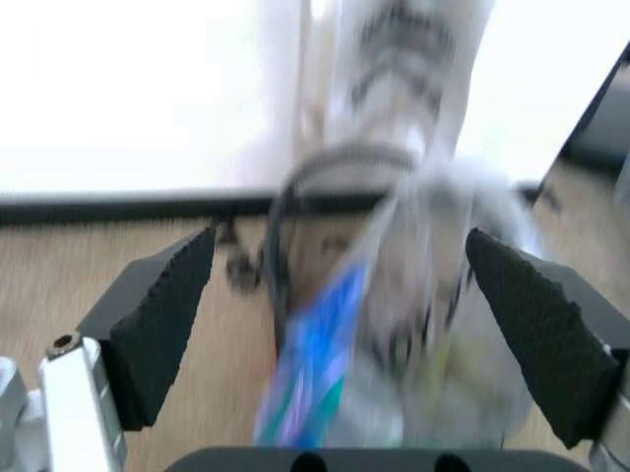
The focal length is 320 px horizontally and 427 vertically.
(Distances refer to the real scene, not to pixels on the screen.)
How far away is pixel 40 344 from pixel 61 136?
224 millimetres

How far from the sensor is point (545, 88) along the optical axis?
598 millimetres

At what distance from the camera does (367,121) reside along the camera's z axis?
520 mm

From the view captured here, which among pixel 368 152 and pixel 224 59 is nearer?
pixel 224 59

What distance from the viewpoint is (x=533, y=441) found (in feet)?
1.575

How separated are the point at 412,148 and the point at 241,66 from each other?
0.977 ft

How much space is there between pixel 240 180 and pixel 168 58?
0.591 ft

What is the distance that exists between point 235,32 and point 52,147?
293 mm

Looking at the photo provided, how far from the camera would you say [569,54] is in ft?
1.865

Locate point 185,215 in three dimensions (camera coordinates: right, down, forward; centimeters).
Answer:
(-22.6, -3.2, 56.7)

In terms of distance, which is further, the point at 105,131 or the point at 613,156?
the point at 613,156

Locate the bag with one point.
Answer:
[423, 325]

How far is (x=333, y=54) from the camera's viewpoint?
0.376 metres

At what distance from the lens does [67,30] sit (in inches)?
15.07

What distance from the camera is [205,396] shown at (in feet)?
1.469

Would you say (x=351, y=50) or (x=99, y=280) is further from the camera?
(x=99, y=280)

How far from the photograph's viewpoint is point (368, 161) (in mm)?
578

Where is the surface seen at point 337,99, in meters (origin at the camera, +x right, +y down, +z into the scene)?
(0.033, -0.139, 0.419)
